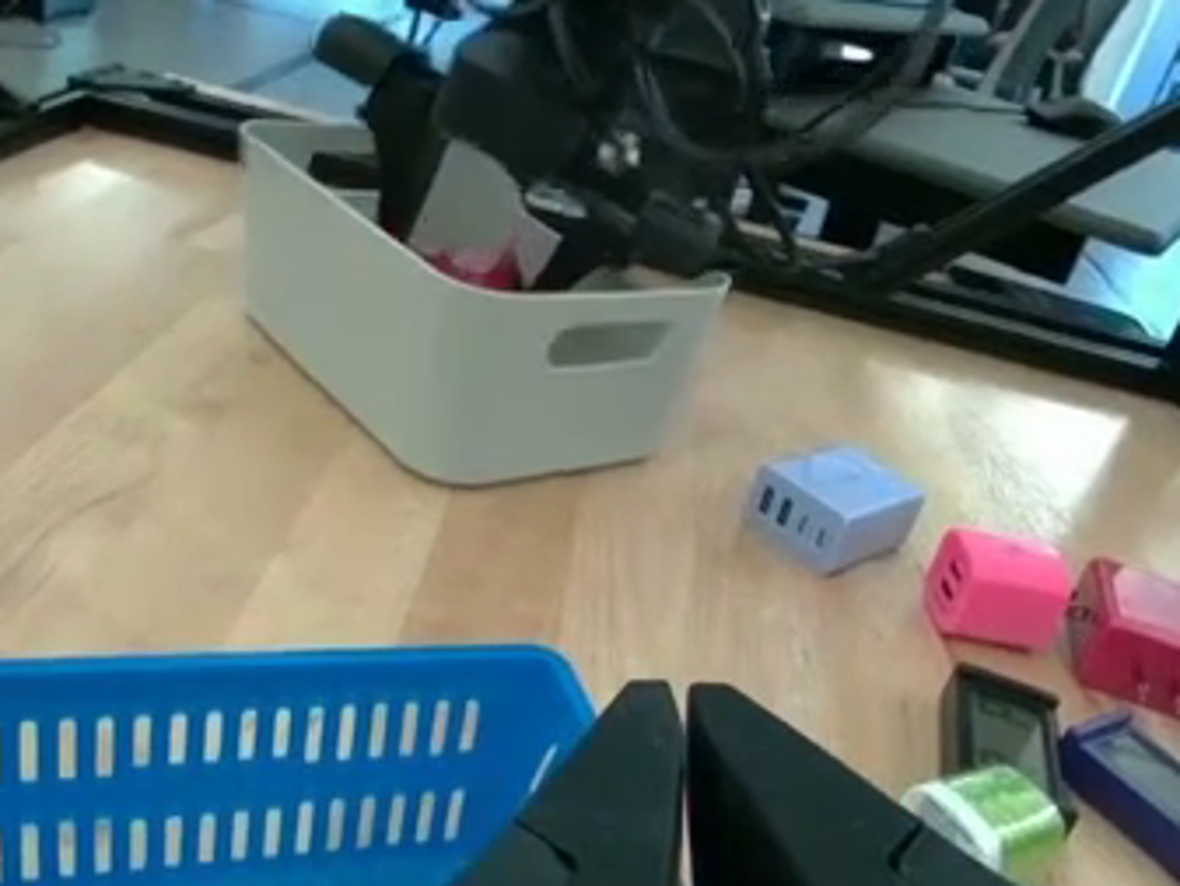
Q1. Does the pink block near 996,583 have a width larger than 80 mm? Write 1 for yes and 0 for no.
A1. 0

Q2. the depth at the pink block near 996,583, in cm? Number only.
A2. 40.8

